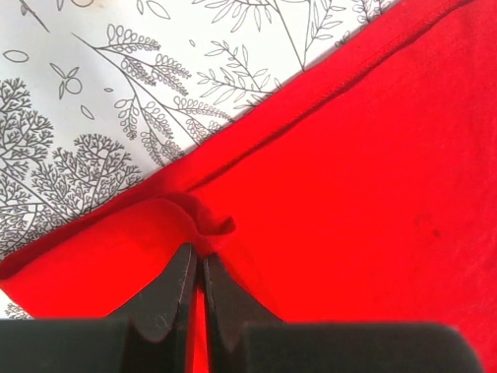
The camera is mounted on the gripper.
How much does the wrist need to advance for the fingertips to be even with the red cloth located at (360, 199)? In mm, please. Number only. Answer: 51
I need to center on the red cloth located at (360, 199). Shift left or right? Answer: right
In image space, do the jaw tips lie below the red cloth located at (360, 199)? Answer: yes
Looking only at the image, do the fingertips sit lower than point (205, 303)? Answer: no
